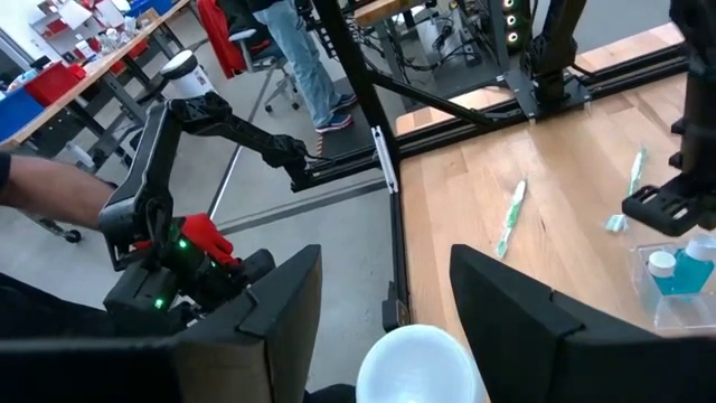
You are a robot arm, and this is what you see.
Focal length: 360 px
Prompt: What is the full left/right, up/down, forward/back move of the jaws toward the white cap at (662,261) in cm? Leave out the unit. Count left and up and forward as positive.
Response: (-33.3, -15.2, 25.8)

